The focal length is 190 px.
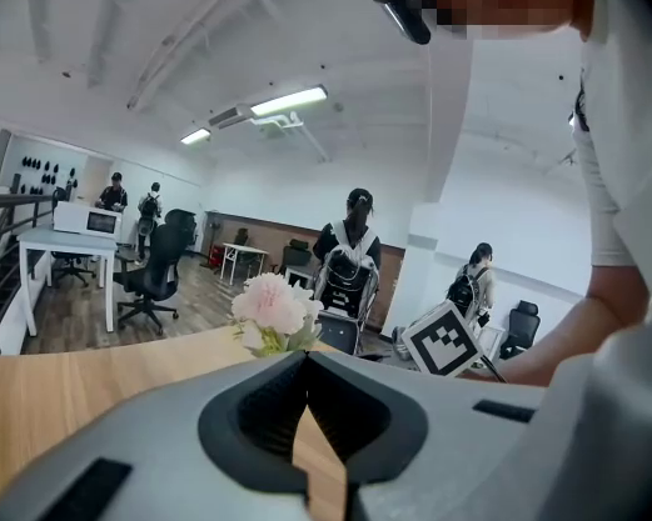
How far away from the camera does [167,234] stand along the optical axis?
1.197m

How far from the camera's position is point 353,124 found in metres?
2.504

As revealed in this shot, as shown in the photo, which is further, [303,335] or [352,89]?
[352,89]

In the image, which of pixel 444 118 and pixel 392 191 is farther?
pixel 392 191

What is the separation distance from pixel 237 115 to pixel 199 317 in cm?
288.9

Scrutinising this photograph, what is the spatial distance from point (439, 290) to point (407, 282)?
0.477 metres

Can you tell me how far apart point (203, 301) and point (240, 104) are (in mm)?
2918

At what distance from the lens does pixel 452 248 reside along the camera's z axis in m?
2.434

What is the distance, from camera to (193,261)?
13.459 feet

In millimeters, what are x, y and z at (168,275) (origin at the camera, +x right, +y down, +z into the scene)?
(-1387, 138, 1328)

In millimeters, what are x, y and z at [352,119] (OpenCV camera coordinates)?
(452, -2140, 2485)

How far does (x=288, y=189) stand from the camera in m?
3.640

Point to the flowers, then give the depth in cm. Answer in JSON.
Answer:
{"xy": [270, 307], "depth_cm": 21.3}

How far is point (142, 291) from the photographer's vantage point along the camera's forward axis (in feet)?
3.679

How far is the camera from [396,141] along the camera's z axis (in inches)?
108.38

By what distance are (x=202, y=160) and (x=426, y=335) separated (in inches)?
249.18

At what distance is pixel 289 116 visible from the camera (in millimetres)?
2233
